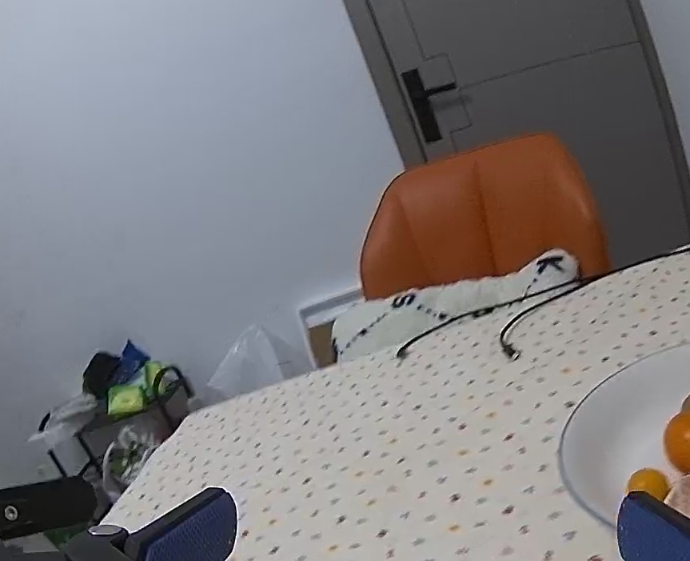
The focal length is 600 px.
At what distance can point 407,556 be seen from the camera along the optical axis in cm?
34.9

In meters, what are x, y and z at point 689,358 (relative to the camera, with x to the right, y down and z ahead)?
(0.238, 0.050, 0.364)

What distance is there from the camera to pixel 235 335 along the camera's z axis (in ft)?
6.797

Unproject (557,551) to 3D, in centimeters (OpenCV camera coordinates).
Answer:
(11.8, 15.2, 29.7)

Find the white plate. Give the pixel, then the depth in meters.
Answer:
(599, 431), 0.347 meters

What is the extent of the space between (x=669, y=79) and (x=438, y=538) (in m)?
1.743

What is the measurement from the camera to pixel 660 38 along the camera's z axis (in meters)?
1.533

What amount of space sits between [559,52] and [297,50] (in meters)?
0.808

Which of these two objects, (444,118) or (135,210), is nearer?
(444,118)

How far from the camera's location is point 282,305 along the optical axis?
6.639 ft

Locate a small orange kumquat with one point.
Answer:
(648, 481)

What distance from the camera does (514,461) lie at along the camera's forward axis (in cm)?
39.9

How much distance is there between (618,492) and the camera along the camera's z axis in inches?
12.07

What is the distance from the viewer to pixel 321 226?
1937 millimetres

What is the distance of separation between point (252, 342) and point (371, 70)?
36.21 inches

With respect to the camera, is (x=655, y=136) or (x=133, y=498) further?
(x=655, y=136)

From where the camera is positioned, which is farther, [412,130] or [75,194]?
[75,194]

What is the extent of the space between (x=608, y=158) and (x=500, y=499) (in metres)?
1.644

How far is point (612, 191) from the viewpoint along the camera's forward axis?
5.786ft
